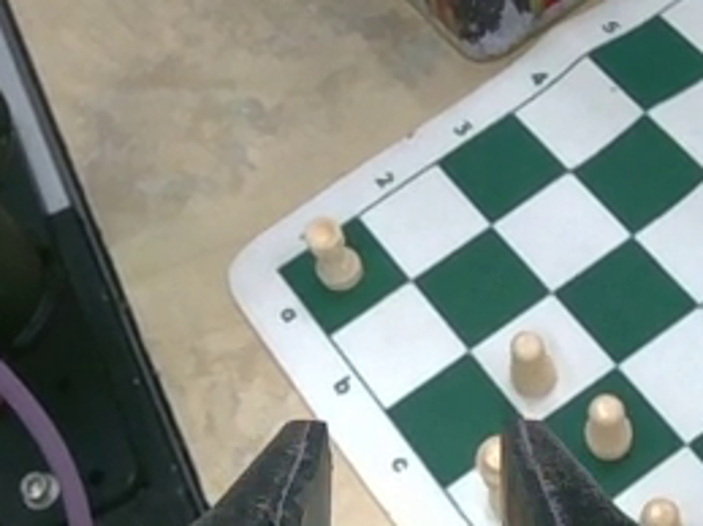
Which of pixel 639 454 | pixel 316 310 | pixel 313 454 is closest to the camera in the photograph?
pixel 313 454

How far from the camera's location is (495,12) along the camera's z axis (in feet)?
1.495

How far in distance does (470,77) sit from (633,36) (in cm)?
6.7

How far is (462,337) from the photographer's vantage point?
0.424m

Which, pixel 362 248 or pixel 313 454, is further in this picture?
pixel 362 248

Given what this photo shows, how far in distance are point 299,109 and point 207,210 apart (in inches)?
2.25

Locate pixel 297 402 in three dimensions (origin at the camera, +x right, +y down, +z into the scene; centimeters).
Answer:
(-1.9, 5.1, 42.8)

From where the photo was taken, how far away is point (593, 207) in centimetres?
43.7

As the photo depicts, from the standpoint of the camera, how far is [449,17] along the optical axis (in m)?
0.457

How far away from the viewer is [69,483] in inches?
15.82

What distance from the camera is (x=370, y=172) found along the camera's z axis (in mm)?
467

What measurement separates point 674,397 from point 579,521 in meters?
0.305

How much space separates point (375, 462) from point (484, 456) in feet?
0.146

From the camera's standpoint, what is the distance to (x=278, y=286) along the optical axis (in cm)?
45.1

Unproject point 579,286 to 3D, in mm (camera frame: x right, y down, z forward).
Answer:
(83, 8, 423)

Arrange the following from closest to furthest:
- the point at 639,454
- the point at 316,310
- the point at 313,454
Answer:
the point at 313,454, the point at 639,454, the point at 316,310

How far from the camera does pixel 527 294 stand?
0.426 meters

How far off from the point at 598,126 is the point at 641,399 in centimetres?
11.4

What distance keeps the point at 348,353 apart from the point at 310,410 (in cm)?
2.5

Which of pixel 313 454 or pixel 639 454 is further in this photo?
pixel 639 454

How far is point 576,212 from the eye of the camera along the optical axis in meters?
0.438

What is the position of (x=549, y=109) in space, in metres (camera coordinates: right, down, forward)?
(0.078, -0.060, 0.462)
